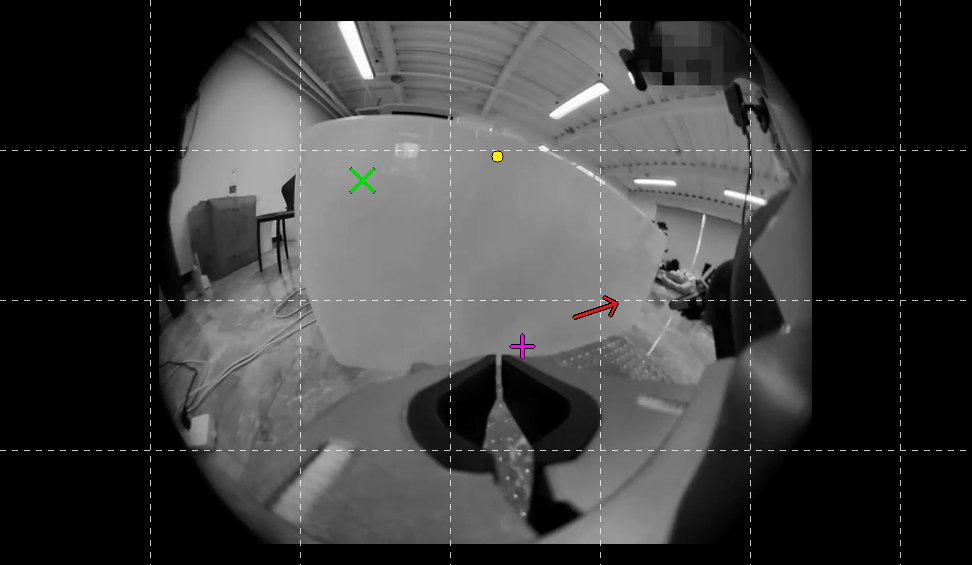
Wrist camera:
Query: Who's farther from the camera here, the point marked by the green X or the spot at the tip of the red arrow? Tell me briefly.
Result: the spot at the tip of the red arrow
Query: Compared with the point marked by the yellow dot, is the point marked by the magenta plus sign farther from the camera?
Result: Yep
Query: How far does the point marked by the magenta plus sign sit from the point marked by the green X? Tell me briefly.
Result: Around 65.2 cm.
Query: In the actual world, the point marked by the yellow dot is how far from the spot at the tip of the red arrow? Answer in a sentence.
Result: It's about 80.3 cm.
